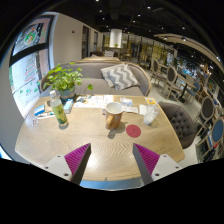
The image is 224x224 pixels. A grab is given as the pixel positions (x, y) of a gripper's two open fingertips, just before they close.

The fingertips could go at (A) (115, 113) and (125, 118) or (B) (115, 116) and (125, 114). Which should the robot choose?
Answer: A

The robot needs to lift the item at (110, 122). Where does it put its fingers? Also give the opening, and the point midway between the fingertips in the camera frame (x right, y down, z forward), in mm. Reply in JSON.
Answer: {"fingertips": [[104, 115], [123, 116]], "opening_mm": 90, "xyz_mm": [7, 21, 421]}

